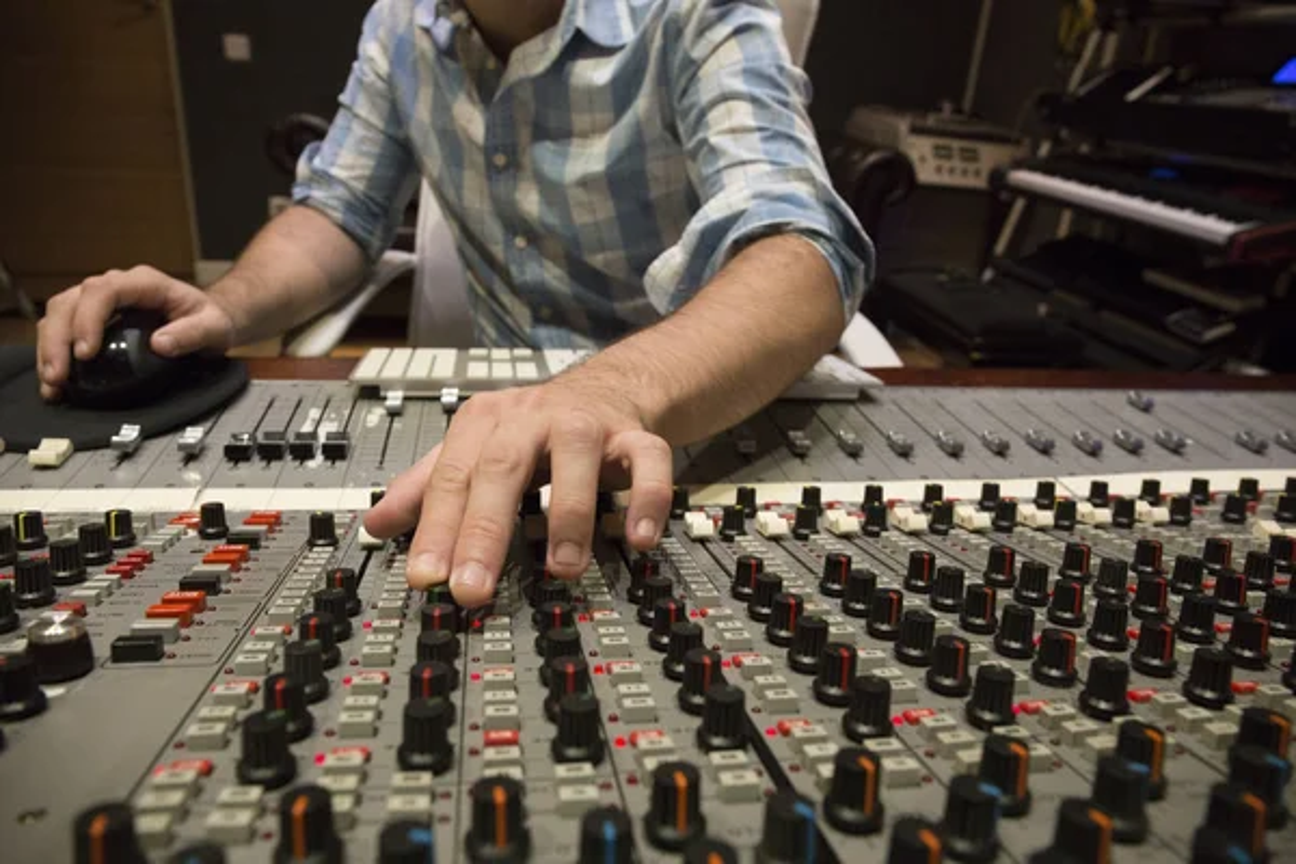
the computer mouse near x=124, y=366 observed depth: 92.8 centimeters
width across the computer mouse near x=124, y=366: 6.2 centimeters
